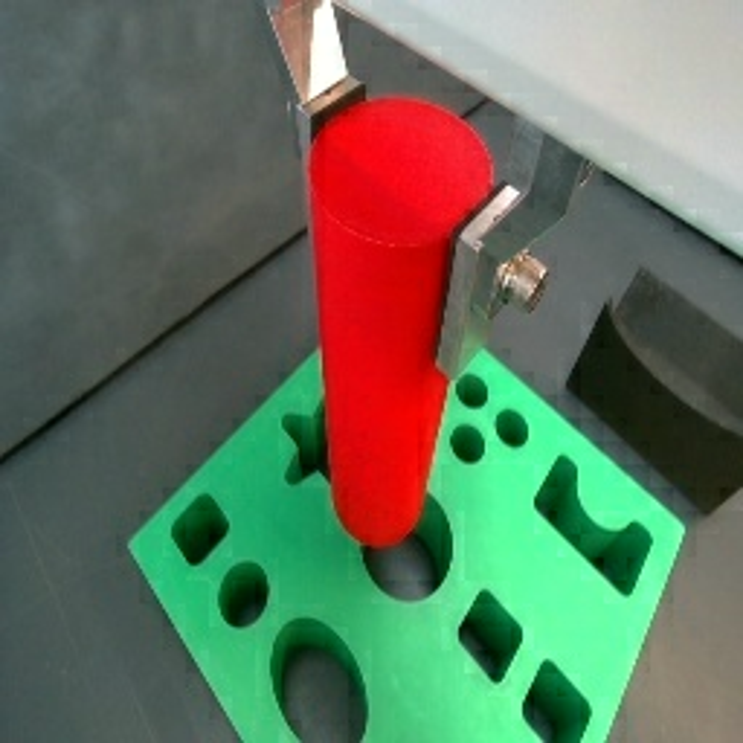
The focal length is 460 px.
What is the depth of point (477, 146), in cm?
12.6
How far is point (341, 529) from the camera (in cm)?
25.8
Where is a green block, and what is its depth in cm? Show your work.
Location: (552, 564)
Endpoints: (132, 548), (677, 548)
Apparent size = 677 − 132 = 545 px
Actual size ≈ 30.9 cm
Depth = focal length × actual size ÷ apparent size = 460 × 30.9 ÷ 545 = 26.1 cm
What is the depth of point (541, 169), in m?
0.100
